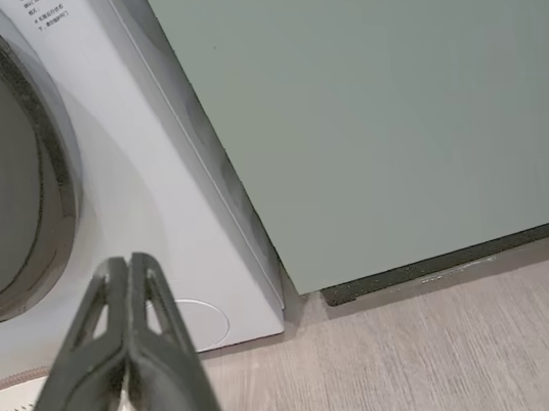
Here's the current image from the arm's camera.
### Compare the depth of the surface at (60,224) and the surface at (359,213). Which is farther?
surface at (359,213)

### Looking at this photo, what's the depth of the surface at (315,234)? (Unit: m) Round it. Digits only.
0.56

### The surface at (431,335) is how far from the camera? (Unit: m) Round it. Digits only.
0.63

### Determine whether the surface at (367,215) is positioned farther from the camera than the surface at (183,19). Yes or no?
Yes.

